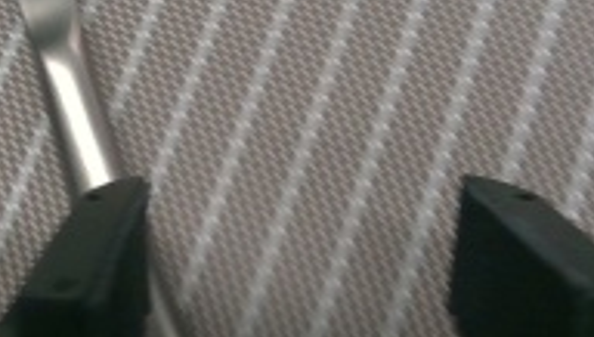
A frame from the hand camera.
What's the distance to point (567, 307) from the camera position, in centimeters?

7.2 cm

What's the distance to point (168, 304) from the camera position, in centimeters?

12.3 cm

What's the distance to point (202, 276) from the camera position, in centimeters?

12.6 cm

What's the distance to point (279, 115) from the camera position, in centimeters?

13.2 cm

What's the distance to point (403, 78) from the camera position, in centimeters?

13.5 cm

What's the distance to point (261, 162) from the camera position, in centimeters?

13.0 cm

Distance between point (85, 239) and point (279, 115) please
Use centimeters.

6.1 cm

